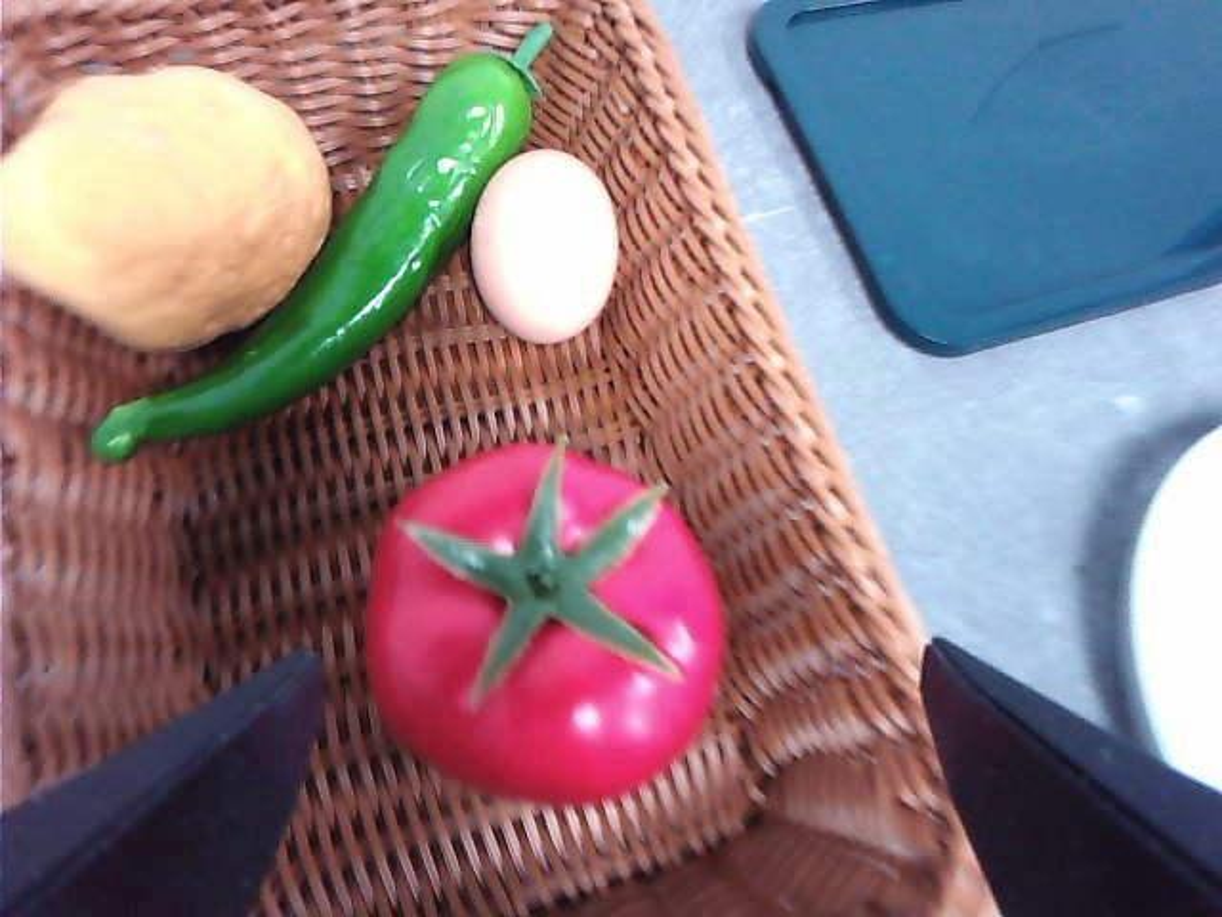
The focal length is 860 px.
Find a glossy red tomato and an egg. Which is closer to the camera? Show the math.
Glossy red tomato: at (579, 721), depth ≈ 17.1 cm
Egg: at (545, 239), depth ≈ 24.4 cm
Comparison: 17.1 < 24.4
Closer: glossy red tomato
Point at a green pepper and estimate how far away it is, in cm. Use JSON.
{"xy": [405, 228], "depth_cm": 25.3}
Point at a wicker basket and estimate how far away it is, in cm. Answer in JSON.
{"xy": [167, 572], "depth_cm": 22.6}
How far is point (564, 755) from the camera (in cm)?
17.2
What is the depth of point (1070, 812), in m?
0.088
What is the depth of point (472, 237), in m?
0.255
